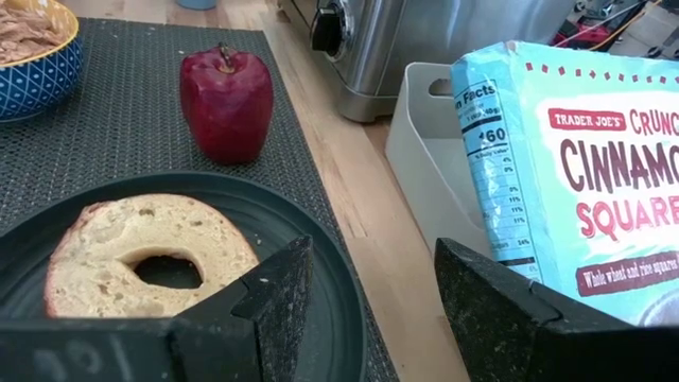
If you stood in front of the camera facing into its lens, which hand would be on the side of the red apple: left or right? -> right
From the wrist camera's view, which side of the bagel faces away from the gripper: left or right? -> left
